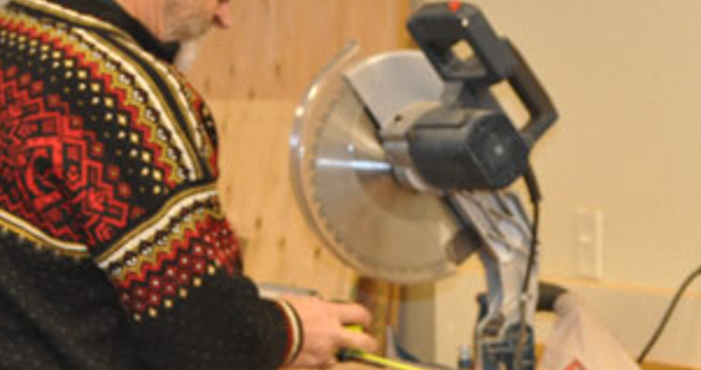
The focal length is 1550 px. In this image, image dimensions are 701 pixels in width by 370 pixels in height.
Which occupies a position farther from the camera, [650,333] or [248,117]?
[248,117]

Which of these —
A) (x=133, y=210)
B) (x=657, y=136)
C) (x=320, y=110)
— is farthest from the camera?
(x=657, y=136)

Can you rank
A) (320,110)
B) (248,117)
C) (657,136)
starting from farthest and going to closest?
(248,117) > (657,136) > (320,110)

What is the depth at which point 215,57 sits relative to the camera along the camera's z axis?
3.79 metres

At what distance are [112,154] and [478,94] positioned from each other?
65 cm

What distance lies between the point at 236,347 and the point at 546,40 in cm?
131

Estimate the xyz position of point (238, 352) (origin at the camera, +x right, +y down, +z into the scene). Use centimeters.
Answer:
(-13, 20, 184)

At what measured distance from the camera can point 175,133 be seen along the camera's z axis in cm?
174

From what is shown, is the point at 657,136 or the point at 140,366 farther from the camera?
the point at 657,136

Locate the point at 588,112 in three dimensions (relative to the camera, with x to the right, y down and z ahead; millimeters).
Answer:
(441, -134, 2861)

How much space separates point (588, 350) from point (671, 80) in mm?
647

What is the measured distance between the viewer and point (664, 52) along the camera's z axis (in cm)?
269

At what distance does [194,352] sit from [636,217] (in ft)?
3.99

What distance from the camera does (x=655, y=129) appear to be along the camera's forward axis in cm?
272

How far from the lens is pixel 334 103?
222 cm

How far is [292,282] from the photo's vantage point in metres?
3.30

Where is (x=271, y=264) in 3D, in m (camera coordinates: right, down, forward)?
(-0.17, 0.17, 3.36)

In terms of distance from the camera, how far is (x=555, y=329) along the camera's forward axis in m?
2.27

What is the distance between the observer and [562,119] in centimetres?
293

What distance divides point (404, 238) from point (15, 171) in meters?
0.73

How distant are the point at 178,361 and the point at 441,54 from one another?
65 centimetres

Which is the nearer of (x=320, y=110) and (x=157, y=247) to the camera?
(x=157, y=247)

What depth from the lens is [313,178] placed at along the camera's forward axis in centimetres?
223
